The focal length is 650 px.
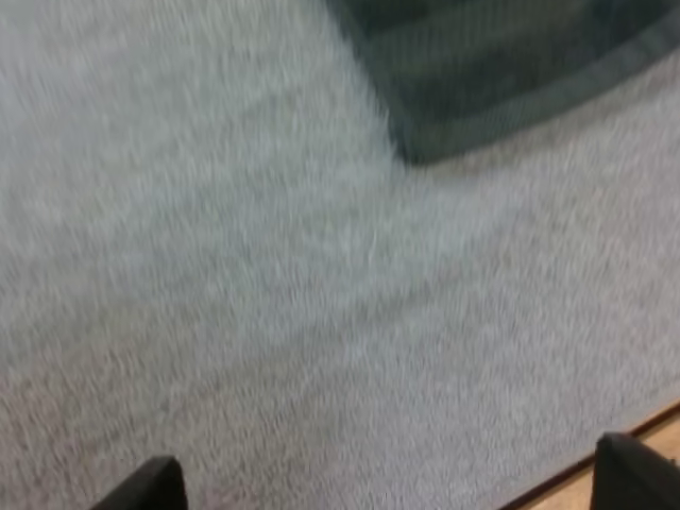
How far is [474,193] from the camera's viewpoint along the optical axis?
0.288m

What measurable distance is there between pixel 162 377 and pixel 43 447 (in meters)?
0.050

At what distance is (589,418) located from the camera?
0.289 meters

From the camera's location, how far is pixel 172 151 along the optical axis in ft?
0.872

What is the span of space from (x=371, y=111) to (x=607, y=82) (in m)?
0.113

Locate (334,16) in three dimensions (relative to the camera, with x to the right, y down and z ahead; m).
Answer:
(-0.008, -0.109, 0.284)

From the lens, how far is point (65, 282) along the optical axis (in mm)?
253

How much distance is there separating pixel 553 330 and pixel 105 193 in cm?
19.8

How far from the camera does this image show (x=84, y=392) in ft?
0.827

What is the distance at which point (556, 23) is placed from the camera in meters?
0.301

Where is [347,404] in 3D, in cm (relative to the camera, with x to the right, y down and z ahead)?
(-0.2, 5.8, 27.1)

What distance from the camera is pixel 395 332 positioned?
10.85 inches

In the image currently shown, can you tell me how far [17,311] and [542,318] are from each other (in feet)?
0.708

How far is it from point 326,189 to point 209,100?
0.061 meters

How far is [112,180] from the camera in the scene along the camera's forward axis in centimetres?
26.0

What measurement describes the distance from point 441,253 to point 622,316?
89 mm

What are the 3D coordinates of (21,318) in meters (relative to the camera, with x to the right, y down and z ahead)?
(-0.127, 0.020, 0.249)

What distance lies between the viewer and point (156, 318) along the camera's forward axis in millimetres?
259
